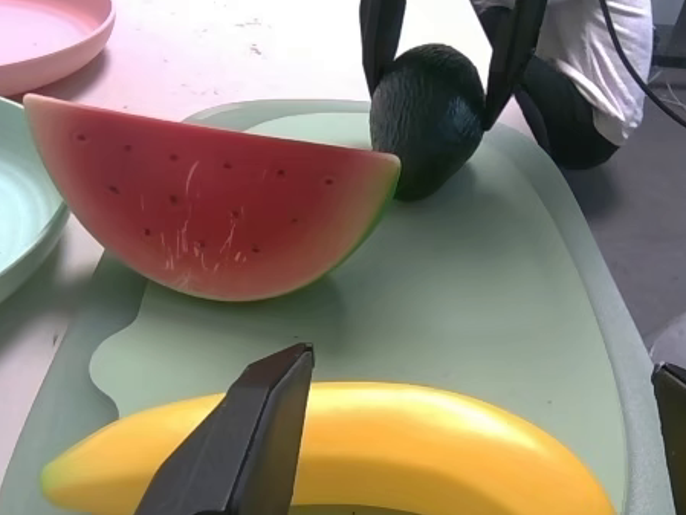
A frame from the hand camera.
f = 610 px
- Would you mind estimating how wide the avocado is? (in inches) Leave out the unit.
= 2.1
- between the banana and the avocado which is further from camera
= avocado
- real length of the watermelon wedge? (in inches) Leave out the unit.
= 4.0
